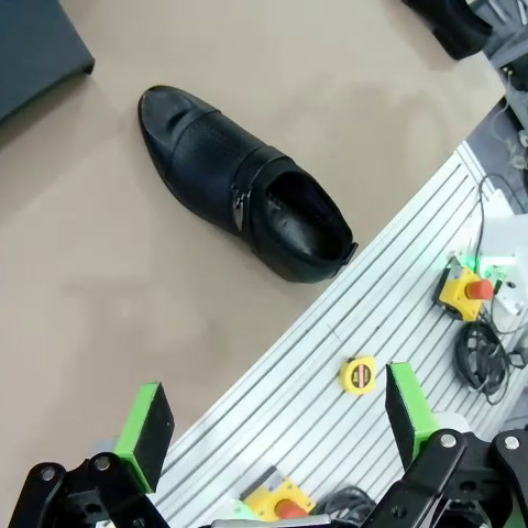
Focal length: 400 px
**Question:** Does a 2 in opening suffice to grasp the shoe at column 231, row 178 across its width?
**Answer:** Nope.

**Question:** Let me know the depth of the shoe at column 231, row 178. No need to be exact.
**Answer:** 15 in.

